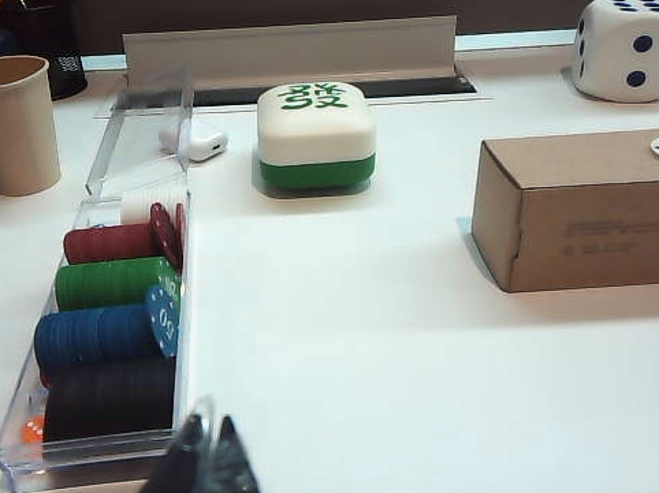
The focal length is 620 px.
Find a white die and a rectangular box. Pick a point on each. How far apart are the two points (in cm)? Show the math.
White die: pixel (632, 53), depth ≈ 55.6 cm
Rectangular box: pixel (577, 210), depth ≈ 33.0 cm
Gap across the image ≈ 20.9 cm
Depth gap = 55.6 - 33.0 = 22.6 cm
Straight-line distance = sqrt(gap across the image^2 + depth gap^2) = sqrt(20.9^2 + 22.6^2) = 30.8 cm
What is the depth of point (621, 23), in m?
0.550
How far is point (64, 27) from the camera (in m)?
0.678
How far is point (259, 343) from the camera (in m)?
0.331
